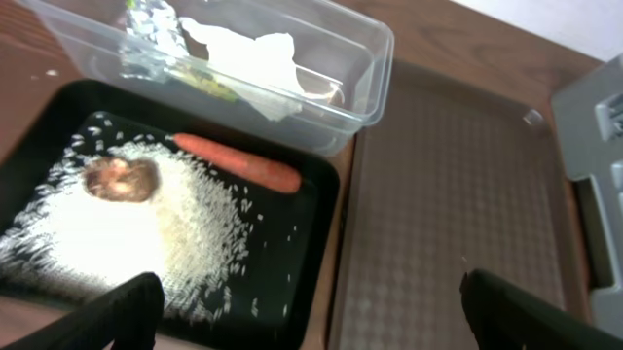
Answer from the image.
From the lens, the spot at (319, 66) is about 15.8 inches away.
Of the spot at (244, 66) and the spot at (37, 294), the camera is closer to the spot at (37, 294).
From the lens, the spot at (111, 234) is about 11.1 inches away.
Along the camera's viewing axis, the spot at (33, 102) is 12.2 inches out.
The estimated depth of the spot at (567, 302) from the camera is 14.6 inches.
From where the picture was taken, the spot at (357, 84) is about 15.4 inches away.
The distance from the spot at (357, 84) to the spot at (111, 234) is 12.2 inches.
